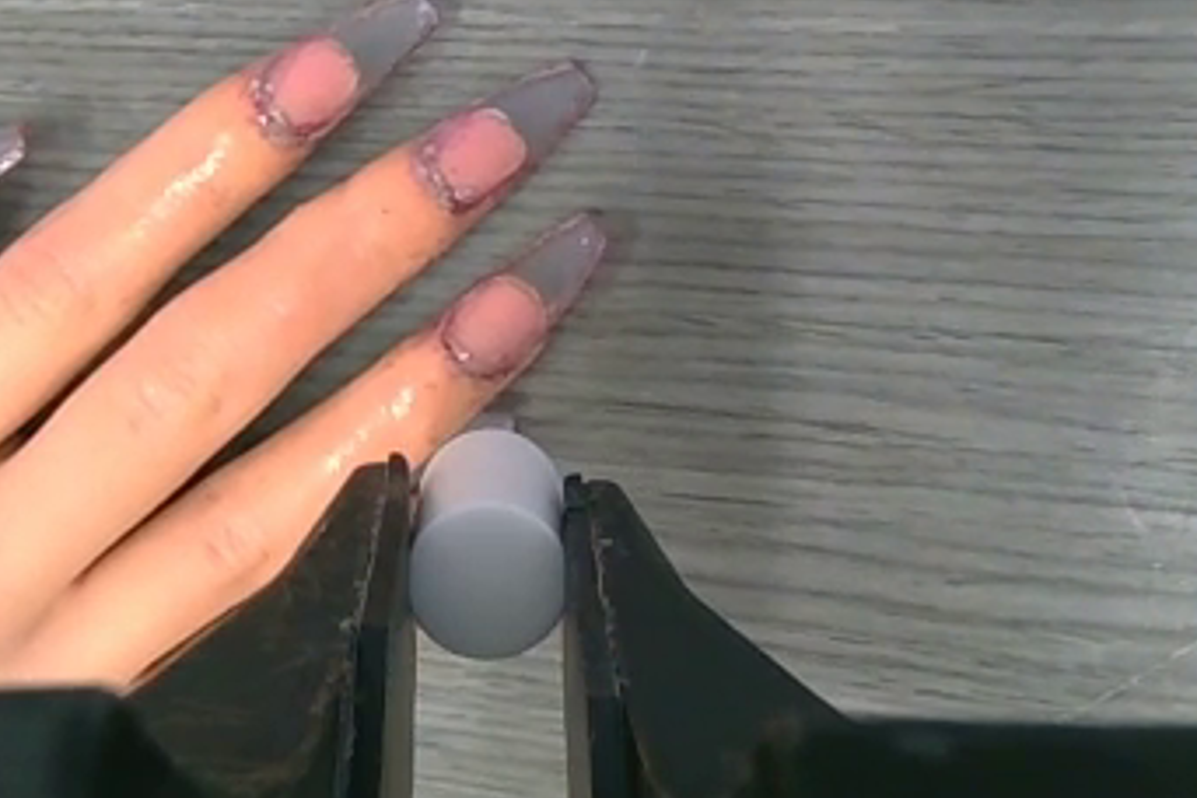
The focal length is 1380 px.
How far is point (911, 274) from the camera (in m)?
0.16
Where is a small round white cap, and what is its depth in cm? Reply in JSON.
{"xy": [488, 540], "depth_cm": 12.6}
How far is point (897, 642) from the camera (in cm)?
17.1
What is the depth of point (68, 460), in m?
0.17
